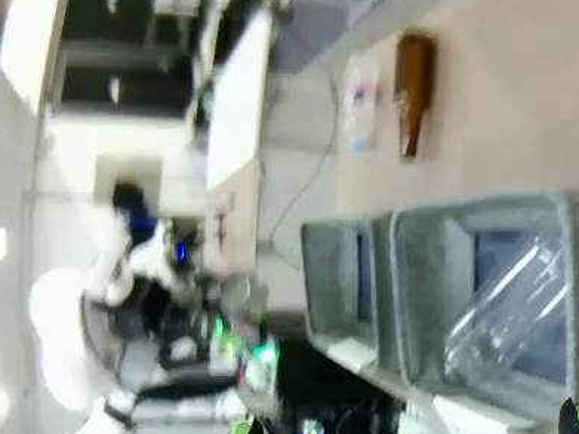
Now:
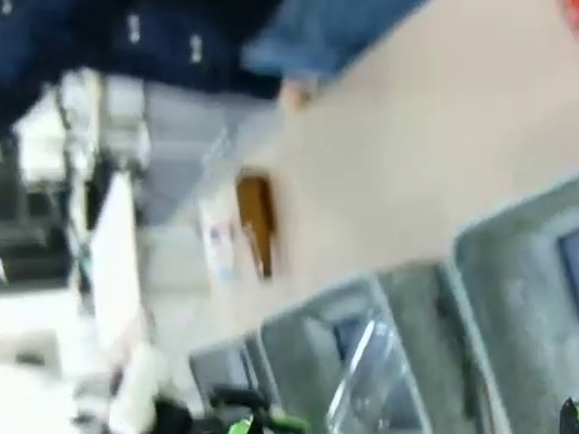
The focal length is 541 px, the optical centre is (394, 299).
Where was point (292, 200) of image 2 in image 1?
[457, 81]
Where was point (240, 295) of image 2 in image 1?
[373, 168]
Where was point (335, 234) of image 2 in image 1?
[502, 131]
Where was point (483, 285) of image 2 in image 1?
out of view
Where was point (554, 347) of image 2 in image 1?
out of view
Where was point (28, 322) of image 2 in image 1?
[136, 146]
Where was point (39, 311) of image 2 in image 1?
[148, 137]
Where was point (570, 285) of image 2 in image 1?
out of view
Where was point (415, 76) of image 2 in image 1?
out of view
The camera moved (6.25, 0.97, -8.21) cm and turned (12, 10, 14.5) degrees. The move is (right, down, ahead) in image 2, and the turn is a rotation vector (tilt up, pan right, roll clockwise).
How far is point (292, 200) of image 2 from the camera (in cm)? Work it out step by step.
Match in image 1: (457, 81)
Lens distortion: too large to triangulate
Estimated depth ≈ 83.7 cm
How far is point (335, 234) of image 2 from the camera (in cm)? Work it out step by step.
Match in image 1: (502, 131)
Lens distortion: too large to triangulate
Estimated depth ≈ 74.5 cm
